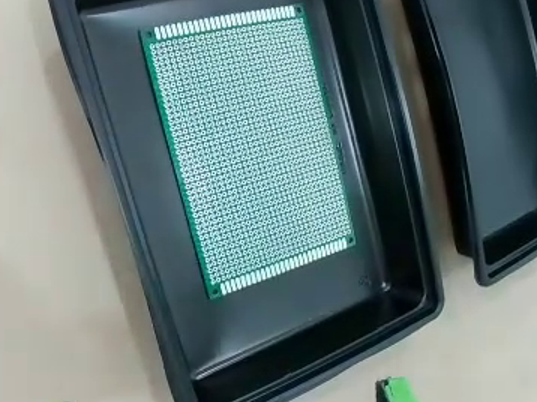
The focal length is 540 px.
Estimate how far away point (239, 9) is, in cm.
22.1
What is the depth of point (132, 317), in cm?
21.9
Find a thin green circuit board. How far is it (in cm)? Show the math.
Position in the image: (240, 101)
Edge pixels: (220, 15), (285, 271)
Size in pixels = sqrt((285 - 220)**2 + (271 - 15)**2) = 264 px
Physical size ~ 11.6 cm
Distance = focal length * physical size / size in pixels = 540 * 11.6 / 264 = 23.7 cm
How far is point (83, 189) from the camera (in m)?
0.205
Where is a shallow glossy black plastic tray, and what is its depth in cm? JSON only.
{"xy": [251, 348], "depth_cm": 24.1}
